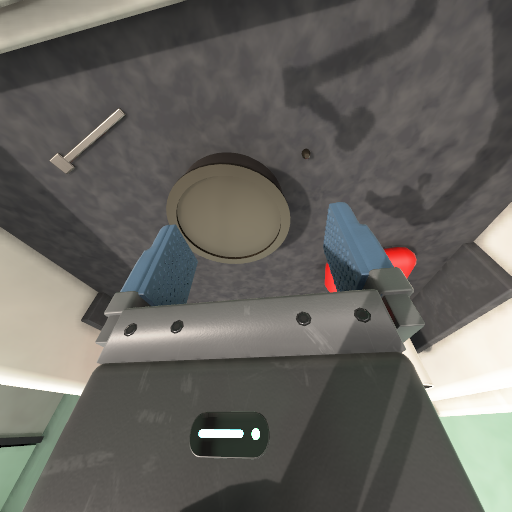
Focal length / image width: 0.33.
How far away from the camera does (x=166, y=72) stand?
0.399 m

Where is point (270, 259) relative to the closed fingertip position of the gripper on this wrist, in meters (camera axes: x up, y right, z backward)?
(-0.029, 0.066, -0.717)

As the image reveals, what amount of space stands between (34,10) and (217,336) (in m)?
0.613

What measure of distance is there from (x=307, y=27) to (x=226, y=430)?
569 millimetres

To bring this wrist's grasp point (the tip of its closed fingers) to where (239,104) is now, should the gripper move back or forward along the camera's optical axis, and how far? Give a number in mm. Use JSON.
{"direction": "forward", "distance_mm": 308}

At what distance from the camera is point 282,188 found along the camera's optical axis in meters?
0.594

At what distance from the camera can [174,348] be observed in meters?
0.061

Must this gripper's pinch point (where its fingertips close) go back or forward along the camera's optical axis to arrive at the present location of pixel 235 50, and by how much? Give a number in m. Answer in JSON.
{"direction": "forward", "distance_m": 0.245}

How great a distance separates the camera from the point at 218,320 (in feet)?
0.214

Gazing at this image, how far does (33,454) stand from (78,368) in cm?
308.0

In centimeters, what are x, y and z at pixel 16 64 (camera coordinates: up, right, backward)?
(39.2, -49.1, -39.0)

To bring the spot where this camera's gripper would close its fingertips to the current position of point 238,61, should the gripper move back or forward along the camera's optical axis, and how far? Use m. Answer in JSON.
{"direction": "forward", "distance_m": 0.257}

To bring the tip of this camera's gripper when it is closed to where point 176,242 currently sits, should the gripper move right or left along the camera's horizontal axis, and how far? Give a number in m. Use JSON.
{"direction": "left", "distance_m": 0.049}

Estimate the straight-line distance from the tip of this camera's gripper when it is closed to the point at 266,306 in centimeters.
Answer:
7.2

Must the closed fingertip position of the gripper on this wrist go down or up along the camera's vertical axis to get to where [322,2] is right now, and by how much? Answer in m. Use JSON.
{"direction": "up", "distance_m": 0.430}

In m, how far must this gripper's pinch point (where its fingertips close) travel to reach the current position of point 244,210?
0.435

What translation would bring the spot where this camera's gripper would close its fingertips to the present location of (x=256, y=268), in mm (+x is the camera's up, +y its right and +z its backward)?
(-72, 4, -765)

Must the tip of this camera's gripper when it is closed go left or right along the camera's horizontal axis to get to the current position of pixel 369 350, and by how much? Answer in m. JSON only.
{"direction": "right", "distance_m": 0.033}

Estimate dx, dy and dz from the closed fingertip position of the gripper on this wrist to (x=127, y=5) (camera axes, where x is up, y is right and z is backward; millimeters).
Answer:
(397, -209, -181)

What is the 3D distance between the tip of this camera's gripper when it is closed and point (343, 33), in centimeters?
49.5
